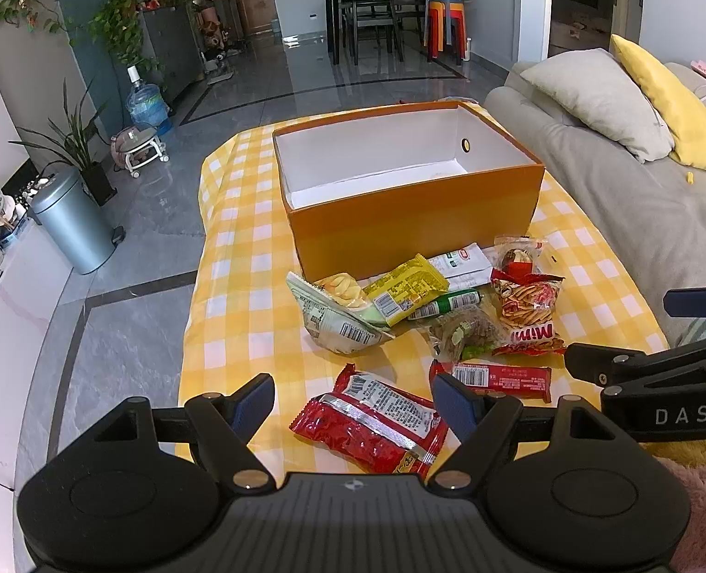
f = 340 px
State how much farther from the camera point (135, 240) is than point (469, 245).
Approximately 80.0cm.
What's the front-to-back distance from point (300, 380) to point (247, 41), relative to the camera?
Approximately 372.3cm.
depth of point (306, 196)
Approximately 51.3cm.
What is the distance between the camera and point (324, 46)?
Approximately 316.7cm.
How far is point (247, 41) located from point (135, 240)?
Approximately 458.3cm.
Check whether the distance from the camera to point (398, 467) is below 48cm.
Yes.
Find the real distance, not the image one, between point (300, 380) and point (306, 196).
Approximately 29.7cm.
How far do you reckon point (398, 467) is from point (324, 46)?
Approximately 408.6cm.
